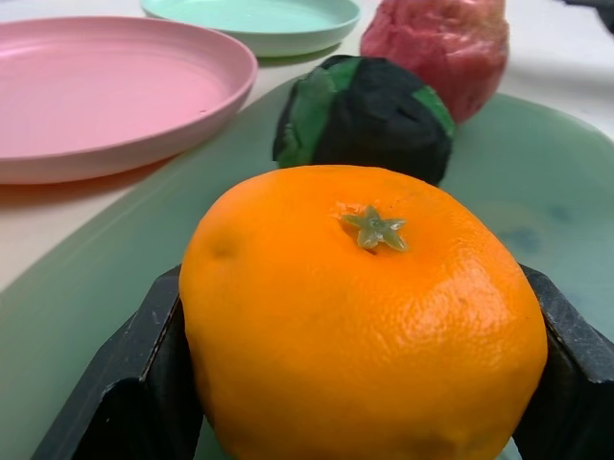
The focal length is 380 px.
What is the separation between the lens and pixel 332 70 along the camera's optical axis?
0.121 m

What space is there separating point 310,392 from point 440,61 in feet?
0.561

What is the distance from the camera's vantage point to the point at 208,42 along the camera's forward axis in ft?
0.832

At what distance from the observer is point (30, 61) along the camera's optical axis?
0.779 ft

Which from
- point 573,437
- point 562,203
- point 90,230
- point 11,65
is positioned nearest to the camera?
point 573,437

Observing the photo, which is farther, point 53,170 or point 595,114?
point 595,114

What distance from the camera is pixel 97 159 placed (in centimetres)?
14.5

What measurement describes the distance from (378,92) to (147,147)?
9.5 centimetres

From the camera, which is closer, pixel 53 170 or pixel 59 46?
pixel 53 170

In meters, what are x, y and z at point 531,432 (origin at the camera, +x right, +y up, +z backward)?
(0.041, -0.037, -0.069)

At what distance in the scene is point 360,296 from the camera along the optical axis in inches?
2.27

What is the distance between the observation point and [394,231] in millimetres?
68

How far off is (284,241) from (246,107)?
0.179 meters

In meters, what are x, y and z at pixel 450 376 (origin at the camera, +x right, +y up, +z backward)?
(0.021, -0.021, -0.054)

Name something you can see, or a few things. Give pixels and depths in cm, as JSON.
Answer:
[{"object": "orange", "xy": [365, 308], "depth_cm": 5.7}]

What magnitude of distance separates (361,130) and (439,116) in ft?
0.100

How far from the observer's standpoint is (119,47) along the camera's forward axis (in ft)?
0.853

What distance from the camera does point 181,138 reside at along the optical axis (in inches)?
6.41
